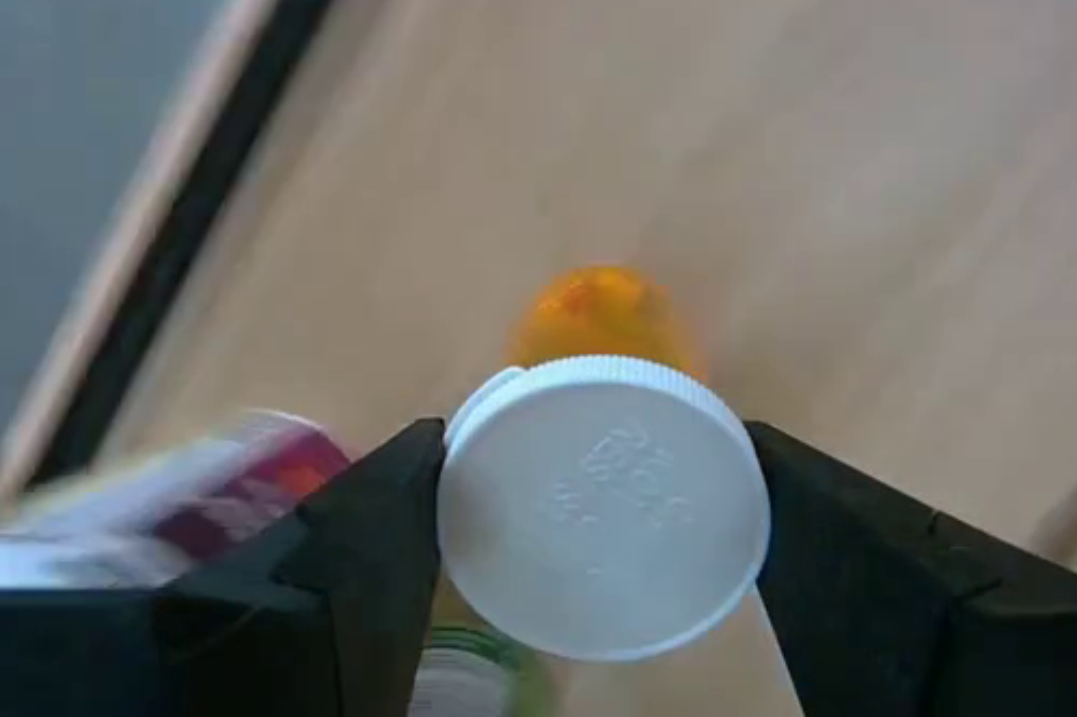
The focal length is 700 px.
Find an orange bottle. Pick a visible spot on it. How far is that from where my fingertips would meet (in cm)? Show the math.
Where the fingertips would meet: pixel (605, 457), depth: about 11.0 cm
Orange bottle: pixel (588, 318), depth: about 16.1 cm
Forward = object depth - fingertip depth = 16.1 - 11.0 = 5.1 cm
Right of the fingertips: about 0.1 cm
Down from the fingertips: about -2.3 cm
Straight-line distance = sqrt(forward^2 + right^2 + down^2) = sqrt(5.1^2 + 0.1^2 + (-2.3)^2) = 5.6 cm
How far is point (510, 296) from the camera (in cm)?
16.9
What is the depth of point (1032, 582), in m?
0.060
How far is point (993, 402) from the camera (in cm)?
16.4
